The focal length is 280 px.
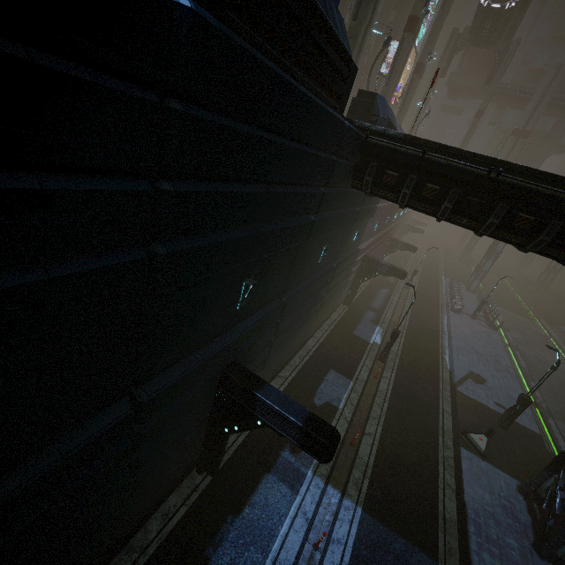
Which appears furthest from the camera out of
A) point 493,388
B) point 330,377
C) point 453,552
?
point 493,388

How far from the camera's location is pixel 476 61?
39750 mm

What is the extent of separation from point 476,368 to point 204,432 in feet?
71.2

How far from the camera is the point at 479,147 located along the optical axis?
5431cm

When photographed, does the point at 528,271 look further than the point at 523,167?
Yes

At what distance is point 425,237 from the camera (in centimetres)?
7331

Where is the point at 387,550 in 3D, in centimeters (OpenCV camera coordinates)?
(355, 910, 959)

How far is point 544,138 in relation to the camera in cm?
5016

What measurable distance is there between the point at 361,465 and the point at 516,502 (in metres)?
7.43

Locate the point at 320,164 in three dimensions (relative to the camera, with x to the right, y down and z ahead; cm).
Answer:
(102, -315, 754)

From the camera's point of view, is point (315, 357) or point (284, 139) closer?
point (284, 139)

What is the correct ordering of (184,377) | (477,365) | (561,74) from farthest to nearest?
(561,74) → (477,365) → (184,377)

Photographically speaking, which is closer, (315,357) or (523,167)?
(523,167)

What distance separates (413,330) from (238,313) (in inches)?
841

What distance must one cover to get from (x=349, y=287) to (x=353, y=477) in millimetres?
16425

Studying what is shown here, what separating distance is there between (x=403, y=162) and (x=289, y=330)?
7.90 metres

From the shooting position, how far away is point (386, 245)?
3356 centimetres

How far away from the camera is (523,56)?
48625 millimetres

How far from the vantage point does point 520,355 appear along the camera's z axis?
27.4 m

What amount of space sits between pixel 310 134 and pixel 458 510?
15173mm

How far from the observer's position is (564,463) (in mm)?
11781

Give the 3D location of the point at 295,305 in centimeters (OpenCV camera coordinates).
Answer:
(53, 93, 1169)

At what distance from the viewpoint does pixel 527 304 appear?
149 feet
